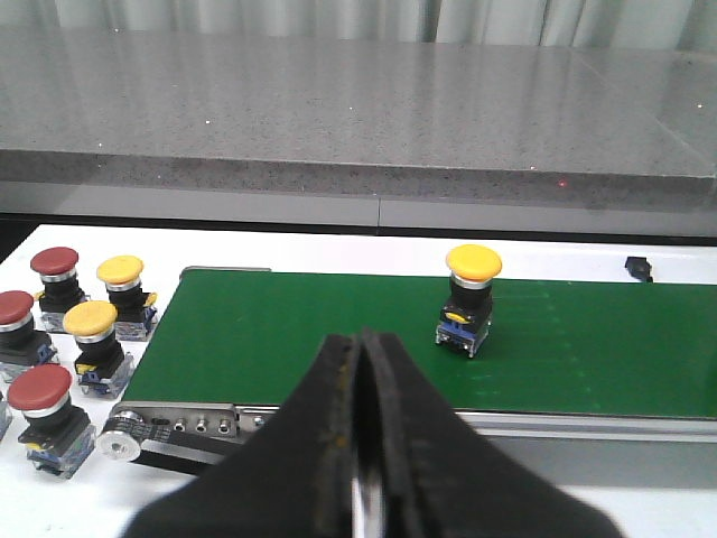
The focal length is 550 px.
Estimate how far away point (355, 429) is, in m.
0.107
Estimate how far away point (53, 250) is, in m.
0.493
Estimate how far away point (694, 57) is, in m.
1.102
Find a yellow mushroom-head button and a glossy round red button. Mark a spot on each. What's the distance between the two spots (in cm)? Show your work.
Yellow mushroom-head button: pixel (120, 269), depth ≈ 47.7 cm
Glossy round red button: pixel (16, 303), depth ≈ 43.3 cm
Gap across the image ≈ 6.6 cm
Depth gap = 47.7 − 43.3 = 4.4 cm
Straight-line distance = √(gap across the image² + depth gap²) = √(6.6² + 4.4²) = 7.9 cm
